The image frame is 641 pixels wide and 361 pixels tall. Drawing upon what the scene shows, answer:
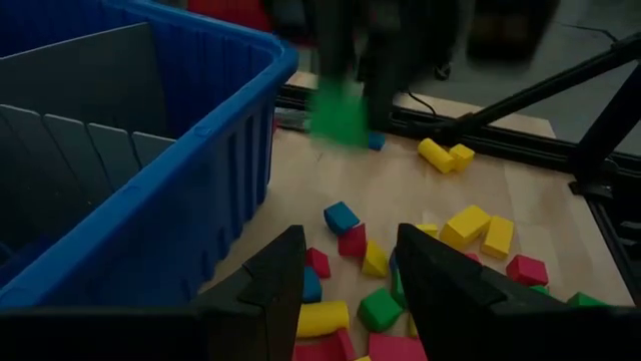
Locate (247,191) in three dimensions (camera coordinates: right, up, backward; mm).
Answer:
(-86, -8, -371)

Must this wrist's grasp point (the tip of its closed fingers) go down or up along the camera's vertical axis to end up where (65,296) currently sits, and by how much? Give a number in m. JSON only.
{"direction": "down", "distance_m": 0.031}

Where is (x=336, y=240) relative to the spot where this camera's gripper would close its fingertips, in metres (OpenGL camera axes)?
(0.007, -0.053, -0.303)

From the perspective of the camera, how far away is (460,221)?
0.408 meters

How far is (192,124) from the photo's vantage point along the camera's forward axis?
443 mm

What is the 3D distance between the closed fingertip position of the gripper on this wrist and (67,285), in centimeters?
12.8

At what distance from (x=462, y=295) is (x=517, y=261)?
1.210 ft

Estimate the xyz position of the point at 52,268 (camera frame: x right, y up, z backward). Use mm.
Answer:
(-117, -37, -139)

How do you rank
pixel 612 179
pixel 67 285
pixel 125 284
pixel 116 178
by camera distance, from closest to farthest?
pixel 67 285 → pixel 125 284 → pixel 116 178 → pixel 612 179

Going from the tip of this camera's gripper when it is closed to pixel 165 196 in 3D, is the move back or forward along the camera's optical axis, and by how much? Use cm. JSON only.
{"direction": "forward", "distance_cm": 7.8}

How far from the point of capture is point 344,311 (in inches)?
12.46

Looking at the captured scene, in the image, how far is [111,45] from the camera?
1.121ft

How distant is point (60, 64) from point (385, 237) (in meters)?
0.397

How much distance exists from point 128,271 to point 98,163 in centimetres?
10.3

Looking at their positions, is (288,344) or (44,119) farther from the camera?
(44,119)

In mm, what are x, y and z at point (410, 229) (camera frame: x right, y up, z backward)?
(27, -14, -100)

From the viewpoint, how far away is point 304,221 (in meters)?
0.430

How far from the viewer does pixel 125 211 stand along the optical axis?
0.545ft

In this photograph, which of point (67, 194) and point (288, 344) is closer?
point (288, 344)

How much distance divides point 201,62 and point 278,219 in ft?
0.697

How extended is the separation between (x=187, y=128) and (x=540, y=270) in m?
0.475

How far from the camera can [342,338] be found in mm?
296

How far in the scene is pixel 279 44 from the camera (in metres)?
0.339

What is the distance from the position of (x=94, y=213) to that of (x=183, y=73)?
285mm

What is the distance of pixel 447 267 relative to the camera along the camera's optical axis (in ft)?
0.243

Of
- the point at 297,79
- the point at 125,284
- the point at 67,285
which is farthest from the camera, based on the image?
the point at 297,79

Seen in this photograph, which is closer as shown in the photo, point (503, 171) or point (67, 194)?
point (67, 194)
